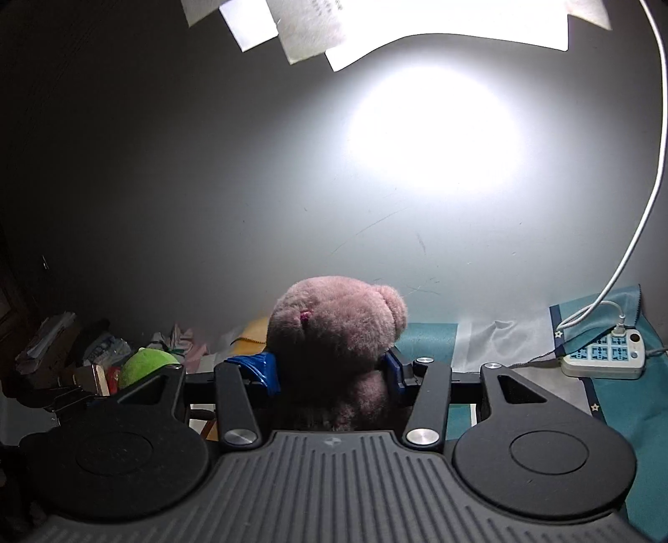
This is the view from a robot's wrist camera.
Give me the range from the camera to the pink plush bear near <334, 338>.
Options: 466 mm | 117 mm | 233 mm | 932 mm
117 mm
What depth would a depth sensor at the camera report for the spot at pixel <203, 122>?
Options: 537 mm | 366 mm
537 mm
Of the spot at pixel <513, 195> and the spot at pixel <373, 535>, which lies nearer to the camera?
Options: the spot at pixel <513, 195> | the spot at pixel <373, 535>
the spot at pixel <373, 535>
